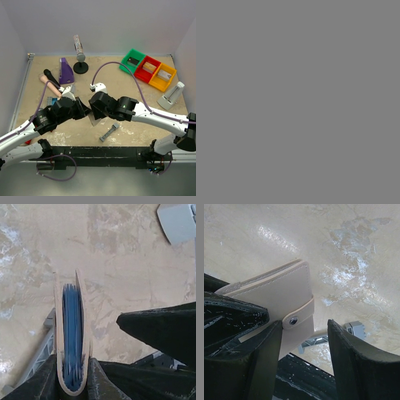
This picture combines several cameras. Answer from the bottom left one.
Which lies at a shorter distance from the camera: the card holder located at (71, 321) or pixel (15, 214)?
Answer: card holder located at (71, 321)
Does pixel (116, 226) appear deeper in the image than pixel (31, 392)? True or false?
Answer: true
quick q: pixel (188, 363) farther from cam than pixel (62, 277)? True or false?
Answer: false
Which one is more in the foreground, pixel (45, 375) or pixel (159, 363)?
Answer: pixel (45, 375)
what is distance between the card holder located at (71, 321) and pixel (31, 392)
(Unit: m) A rough figure will do. Digits only.
Answer: 0.05
